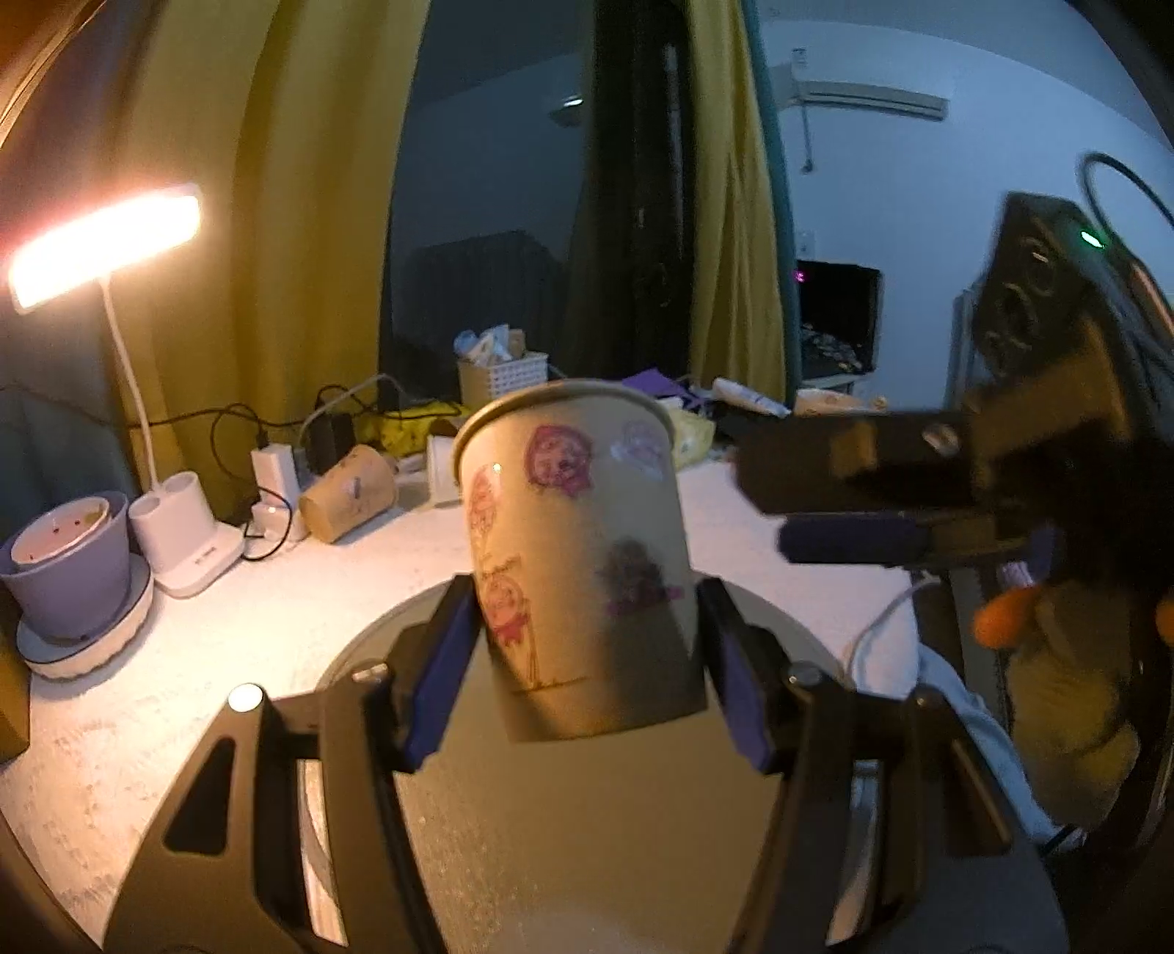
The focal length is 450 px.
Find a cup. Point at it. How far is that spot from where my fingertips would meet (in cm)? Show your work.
Where the fingertips would meet: pixel (581, 593), depth ≈ 13.1 cm
Cup: pixel (564, 472), depth ≈ 10.5 cm
Forward = object depth − fingertip depth = 10.5 − 13.1 = -2.6 cm
Right of the fingertips ≈ -0.4 cm
Down from the fingertips ≈ -3.6 cm
Straight-line distance = √(forward² + right² + down²) = √((-2.6)² + (-0.4)² + (-3.6)²) = 4.5 cm
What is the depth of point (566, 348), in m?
1.183
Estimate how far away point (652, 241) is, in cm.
109.4
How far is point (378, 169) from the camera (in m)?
0.377
